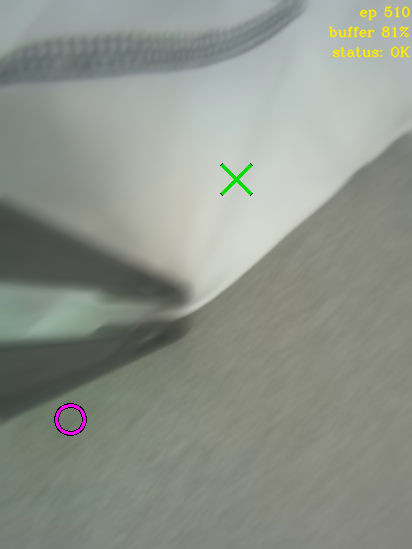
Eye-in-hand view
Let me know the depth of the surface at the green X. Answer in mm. Relative to the camera, the surface at the green X sits at a depth of 102 millimetres.
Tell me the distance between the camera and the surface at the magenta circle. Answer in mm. The surface at the magenta circle lies at roughly 95 millimetres from the camera.
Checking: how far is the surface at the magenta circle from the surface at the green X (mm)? Between the surface at the magenta circle and the surface at the green X, the distance is 102 millimetres.
